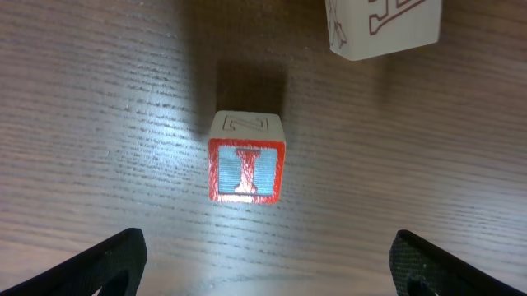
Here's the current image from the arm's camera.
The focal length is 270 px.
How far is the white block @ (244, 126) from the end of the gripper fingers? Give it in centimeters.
4.6cm
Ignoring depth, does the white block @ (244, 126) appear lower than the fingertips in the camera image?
no
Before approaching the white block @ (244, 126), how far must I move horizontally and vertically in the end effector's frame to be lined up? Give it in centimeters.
left: 0.8cm; up: 3.2cm
